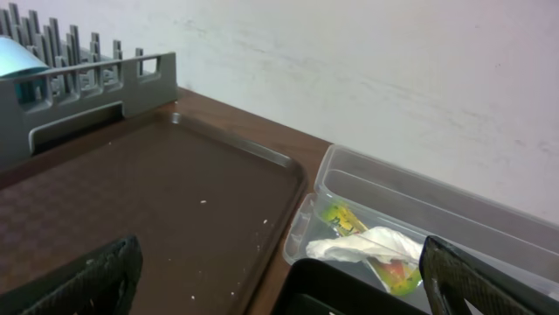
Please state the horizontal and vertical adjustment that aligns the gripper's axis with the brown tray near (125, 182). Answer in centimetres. left 19.0 centimetres, then down 10.4 centimetres
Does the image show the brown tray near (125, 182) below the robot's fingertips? no
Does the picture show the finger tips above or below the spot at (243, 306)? above
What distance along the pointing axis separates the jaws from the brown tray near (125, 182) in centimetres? 23.3 centimetres
